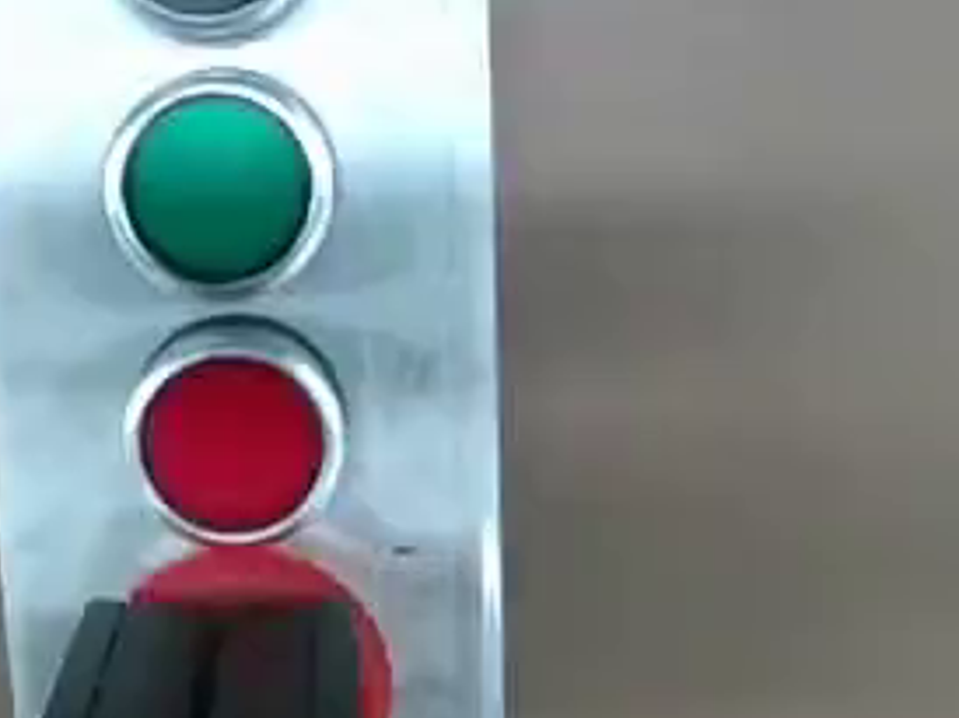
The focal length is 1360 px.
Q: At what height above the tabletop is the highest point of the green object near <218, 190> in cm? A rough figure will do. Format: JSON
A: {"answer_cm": 8}
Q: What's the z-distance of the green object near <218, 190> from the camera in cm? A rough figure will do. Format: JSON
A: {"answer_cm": 17}
